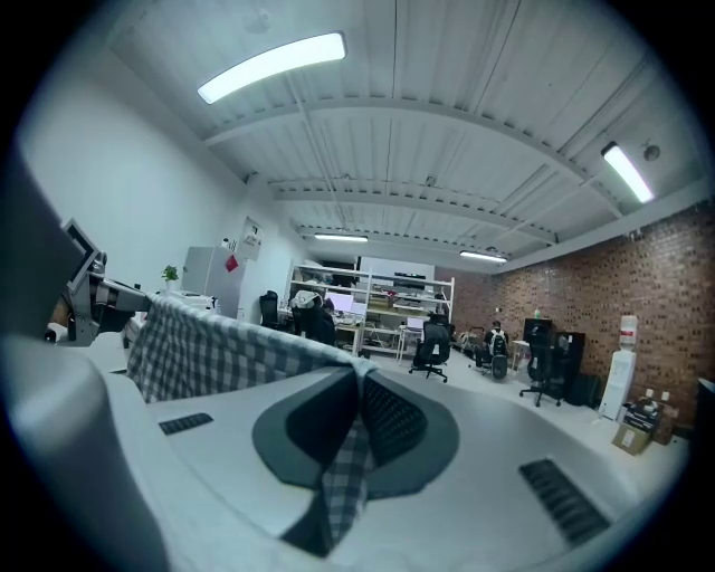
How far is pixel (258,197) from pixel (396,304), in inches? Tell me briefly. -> Pixel (396,304) lies at a distance from pixel (258,197) of about 131 in.
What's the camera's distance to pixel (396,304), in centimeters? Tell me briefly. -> Relative to the camera, pixel (396,304) sits at a depth of 368 cm.
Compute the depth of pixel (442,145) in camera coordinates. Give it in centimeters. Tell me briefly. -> From where the picture was taken, pixel (442,145) is about 135 cm away.
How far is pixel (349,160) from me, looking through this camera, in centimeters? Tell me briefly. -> In this image, the depth of pixel (349,160) is roughly 181 cm.
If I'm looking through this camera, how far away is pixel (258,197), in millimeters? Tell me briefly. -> Pixel (258,197) has a depth from the camera of 2207 mm.
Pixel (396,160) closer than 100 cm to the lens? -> no
